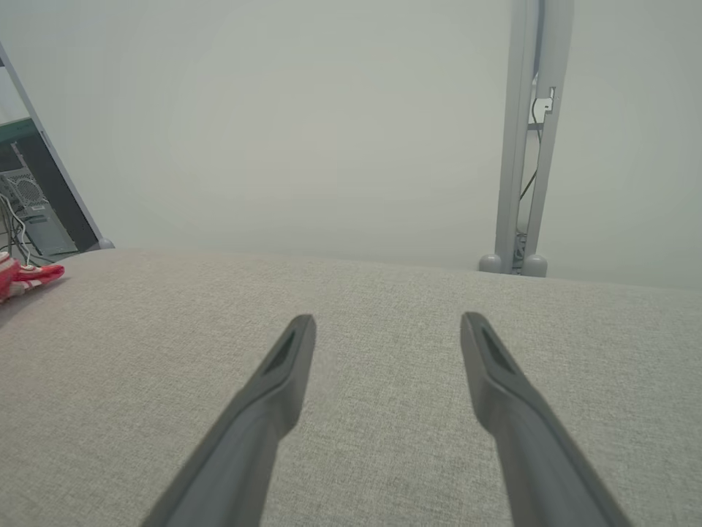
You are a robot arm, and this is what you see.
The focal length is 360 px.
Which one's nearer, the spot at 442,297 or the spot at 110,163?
The spot at 442,297
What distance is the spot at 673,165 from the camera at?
18.3 inches
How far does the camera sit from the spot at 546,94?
19.4 inches
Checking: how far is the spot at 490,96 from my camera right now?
20.3 inches
